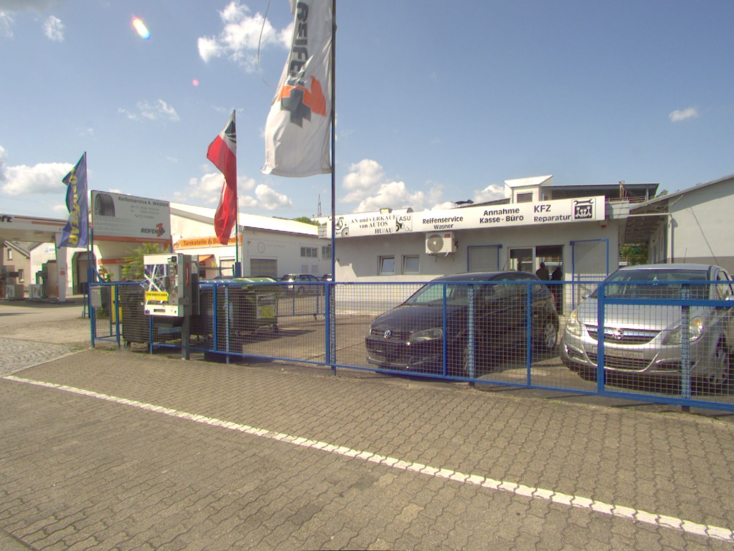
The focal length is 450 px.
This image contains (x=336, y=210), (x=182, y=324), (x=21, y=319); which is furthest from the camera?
(x=21, y=319)

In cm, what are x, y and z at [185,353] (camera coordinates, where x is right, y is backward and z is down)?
(-328, -799, 136)

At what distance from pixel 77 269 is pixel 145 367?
40948 mm

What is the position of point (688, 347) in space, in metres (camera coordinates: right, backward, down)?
(3.45, -4.98, 0.74)

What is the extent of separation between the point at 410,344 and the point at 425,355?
1.00 feet

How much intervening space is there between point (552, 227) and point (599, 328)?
8731 mm

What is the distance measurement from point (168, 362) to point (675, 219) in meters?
31.0

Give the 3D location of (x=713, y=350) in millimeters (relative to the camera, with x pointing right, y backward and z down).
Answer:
(3779, -5072, 785)

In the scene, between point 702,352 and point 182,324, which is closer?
point 702,352

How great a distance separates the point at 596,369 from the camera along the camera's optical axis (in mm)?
5553

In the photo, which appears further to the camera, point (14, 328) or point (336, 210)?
point (14, 328)

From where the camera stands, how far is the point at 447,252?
1464cm

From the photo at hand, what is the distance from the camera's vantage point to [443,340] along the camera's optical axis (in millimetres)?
5555

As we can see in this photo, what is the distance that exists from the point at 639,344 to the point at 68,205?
62.6ft

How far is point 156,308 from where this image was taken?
7.67 m

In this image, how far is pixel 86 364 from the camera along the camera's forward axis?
24.1ft

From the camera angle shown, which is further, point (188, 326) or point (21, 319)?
point (21, 319)

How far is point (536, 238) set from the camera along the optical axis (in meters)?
13.9

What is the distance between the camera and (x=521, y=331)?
5.01 m

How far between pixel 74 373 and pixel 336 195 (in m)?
4.82

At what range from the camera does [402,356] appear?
610 cm

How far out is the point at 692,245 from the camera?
28043 millimetres

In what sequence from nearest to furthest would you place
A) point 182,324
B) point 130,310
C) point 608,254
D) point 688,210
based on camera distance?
point 182,324, point 130,310, point 608,254, point 688,210
